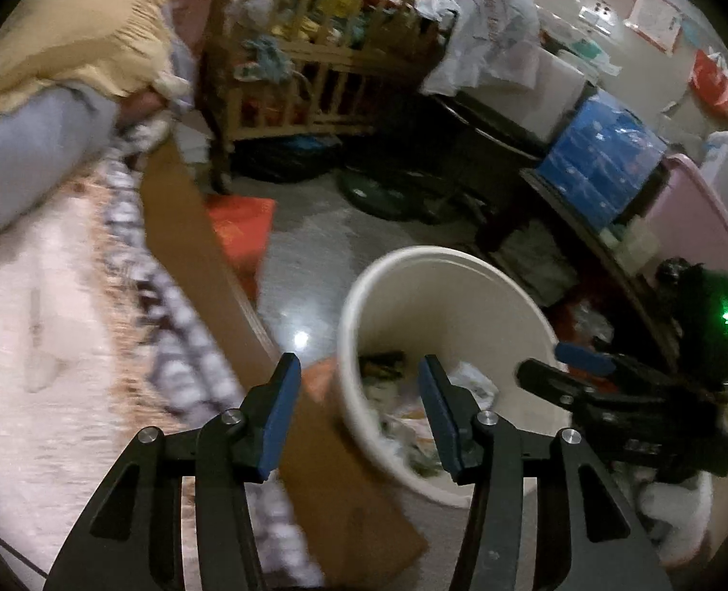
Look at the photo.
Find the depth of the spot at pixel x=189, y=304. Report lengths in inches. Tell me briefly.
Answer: It's 7.7 inches away.
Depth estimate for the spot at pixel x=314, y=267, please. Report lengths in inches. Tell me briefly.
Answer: Looks like 33.6 inches.
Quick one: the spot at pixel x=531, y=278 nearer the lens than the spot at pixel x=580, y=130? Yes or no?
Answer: no
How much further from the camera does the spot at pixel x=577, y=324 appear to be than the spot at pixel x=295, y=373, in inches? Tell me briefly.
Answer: Looks like 26.3 inches.
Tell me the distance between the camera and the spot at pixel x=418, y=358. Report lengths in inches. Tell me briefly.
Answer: I'd say 18.7 inches.
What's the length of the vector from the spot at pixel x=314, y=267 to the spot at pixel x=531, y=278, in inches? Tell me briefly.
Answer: Somewhere around 26.9 inches.
